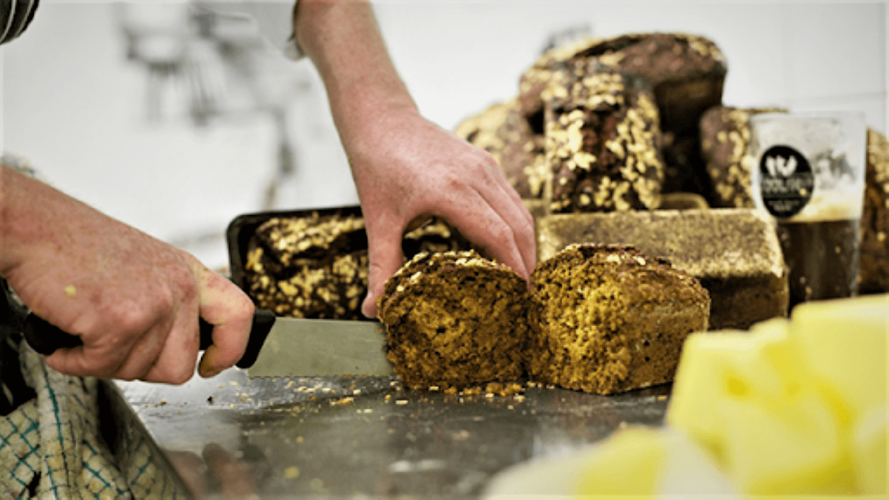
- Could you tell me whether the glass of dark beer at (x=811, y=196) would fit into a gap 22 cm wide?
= Yep.
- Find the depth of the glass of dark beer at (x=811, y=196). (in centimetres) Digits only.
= 71.9
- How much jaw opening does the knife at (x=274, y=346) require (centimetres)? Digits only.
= 3.9
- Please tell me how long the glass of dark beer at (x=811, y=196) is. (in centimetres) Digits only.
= 15.5
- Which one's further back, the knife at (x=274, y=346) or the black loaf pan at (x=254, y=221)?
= black loaf pan
